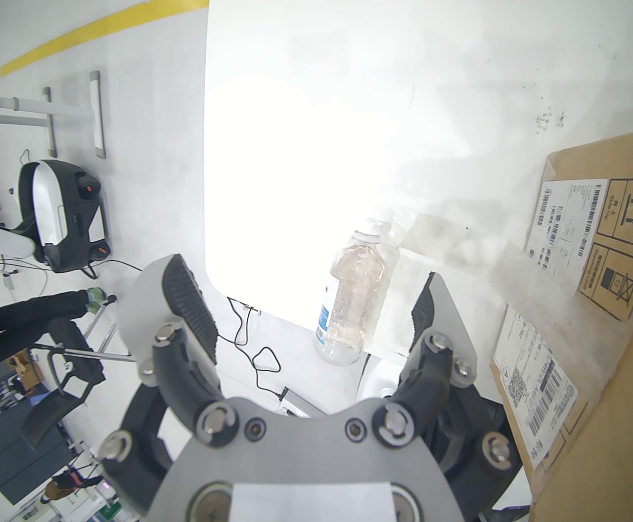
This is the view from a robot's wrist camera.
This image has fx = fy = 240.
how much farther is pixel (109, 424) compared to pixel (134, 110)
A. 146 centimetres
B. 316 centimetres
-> A
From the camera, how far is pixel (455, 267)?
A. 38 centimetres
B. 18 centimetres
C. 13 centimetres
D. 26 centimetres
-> D
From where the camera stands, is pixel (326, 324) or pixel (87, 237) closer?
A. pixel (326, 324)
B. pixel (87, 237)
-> A
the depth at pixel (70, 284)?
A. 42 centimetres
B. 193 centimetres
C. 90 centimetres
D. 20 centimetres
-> B
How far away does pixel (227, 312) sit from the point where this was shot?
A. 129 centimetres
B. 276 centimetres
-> A
